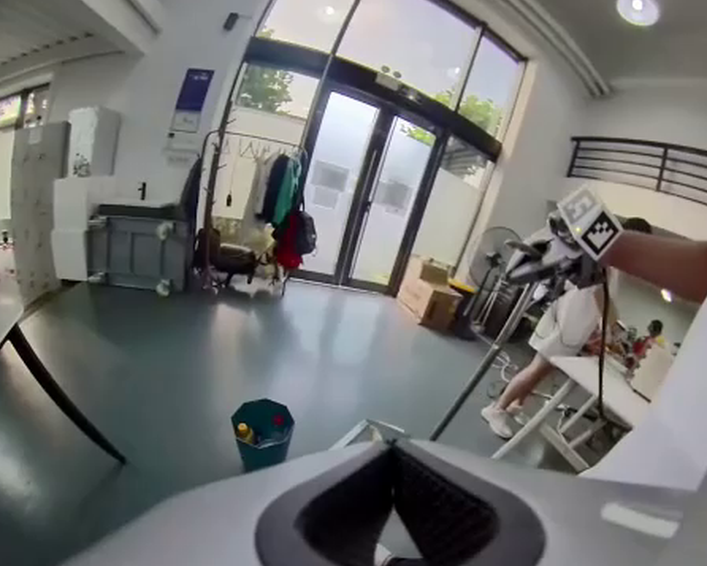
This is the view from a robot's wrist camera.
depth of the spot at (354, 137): 2.81m
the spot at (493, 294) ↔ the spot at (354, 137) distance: 2.74m
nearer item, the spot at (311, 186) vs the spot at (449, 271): the spot at (311, 186)
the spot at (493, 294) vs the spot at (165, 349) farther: the spot at (493, 294)
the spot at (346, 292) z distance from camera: 3.22m
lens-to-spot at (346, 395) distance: 1.37m
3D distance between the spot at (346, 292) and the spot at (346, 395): 1.93m
